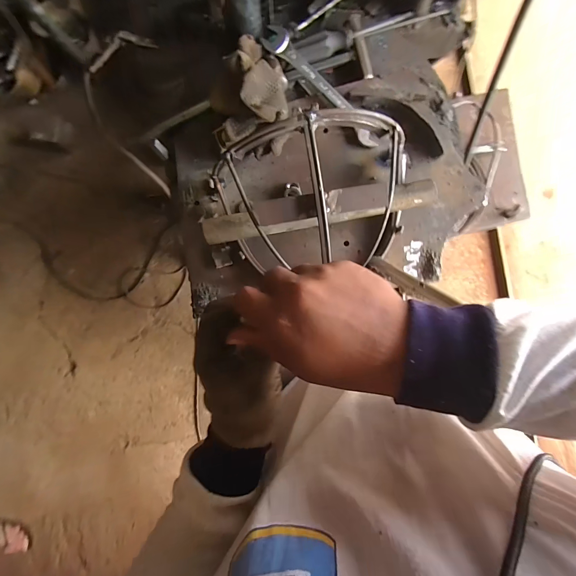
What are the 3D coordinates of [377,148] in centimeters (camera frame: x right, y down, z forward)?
(12.4, -19.3, 41.9)

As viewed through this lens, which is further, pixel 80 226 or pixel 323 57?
pixel 80 226

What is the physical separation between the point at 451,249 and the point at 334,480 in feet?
3.94

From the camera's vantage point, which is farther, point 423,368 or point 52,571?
point 52,571

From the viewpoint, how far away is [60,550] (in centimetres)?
113.6

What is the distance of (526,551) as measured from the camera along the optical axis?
0.494 feet

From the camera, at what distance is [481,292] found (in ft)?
3.96

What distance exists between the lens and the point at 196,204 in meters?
0.43

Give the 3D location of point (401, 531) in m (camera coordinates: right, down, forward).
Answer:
(0.065, 0.139, 0.173)

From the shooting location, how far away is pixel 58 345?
1169 mm

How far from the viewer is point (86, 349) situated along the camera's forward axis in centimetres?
119.4

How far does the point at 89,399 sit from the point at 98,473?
0.28 meters

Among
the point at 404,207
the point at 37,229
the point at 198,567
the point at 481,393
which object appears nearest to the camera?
the point at 481,393

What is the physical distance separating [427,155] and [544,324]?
321 millimetres

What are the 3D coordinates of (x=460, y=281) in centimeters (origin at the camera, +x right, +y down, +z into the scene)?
(67.9, -2.6, 119.6)

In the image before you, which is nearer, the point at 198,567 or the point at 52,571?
the point at 198,567

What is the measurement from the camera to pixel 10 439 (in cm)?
113.6

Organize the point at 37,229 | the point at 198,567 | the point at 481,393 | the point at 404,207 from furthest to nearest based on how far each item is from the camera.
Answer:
the point at 37,229 → the point at 404,207 → the point at 198,567 → the point at 481,393

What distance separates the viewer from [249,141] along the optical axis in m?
0.33

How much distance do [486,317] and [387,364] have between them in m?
0.06

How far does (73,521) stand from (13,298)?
883 millimetres

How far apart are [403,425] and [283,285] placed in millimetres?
156

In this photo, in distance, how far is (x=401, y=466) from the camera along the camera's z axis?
0.729 ft
